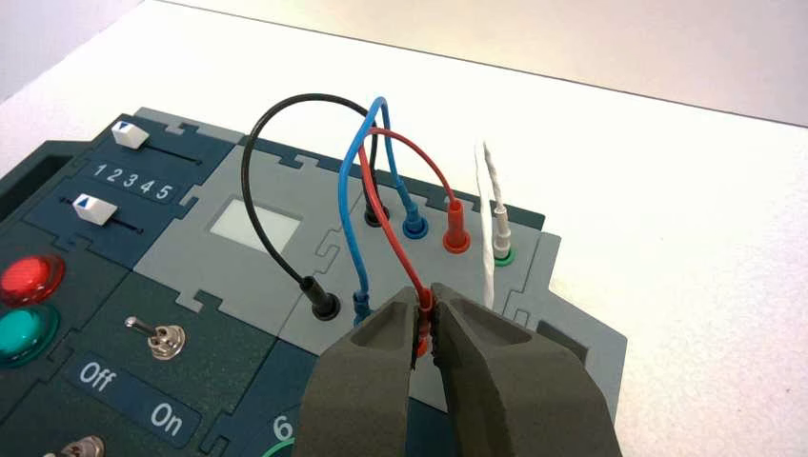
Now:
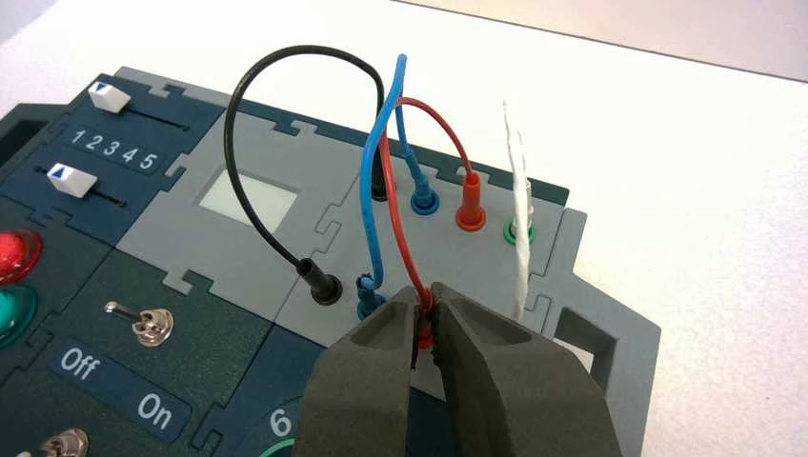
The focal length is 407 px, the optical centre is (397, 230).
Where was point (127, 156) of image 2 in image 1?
[144, 187]
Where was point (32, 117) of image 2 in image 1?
[59, 153]
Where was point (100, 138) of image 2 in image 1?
[120, 171]
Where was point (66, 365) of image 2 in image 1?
[84, 378]
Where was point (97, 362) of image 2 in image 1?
[114, 374]
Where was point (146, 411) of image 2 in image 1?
[158, 419]
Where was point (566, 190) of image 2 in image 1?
[542, 216]
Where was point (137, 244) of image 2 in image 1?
[152, 267]
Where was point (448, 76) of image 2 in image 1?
[439, 115]
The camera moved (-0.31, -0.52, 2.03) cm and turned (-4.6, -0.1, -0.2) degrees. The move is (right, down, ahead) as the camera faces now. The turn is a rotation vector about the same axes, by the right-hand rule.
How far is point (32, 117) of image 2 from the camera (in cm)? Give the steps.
In image 1: (59, 153)
Lens distortion: small
Corrected for the turn = (59, 153) rotated by (4.6, 0.1, 0.2) degrees = (54, 117)
Disparity in x = 54 - 32 = 22 px
Pixels from centre = 54 - 397 = -343 px
Depth = (focal length * move right - pixels from centre * move ahead) / disparity = (407 * (-0.31) - (-343) * 2.03) / 22 = (-126.17 - (-696.29)) / 22 = 570.12 / 22 = 25.9 cm
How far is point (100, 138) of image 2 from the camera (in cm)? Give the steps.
In image 1: (120, 171)
Lens distortion: small
Corrected for the turn = (120, 171) rotated by (4.6, 0.1, 0.2) degrees = (117, 136)
Disparity in x = 117 - 100 = 17 px
Pixels from centre = 117 - 397 = -280 px
Depth = (focal length * move right - pixels from centre * move ahead) / disparity = (407 * (-0.31) - (-280) * 2.03) / 17 = (-126.17 - (-568.4)) / 17 = 442.23 / 17 = 26.0 cm
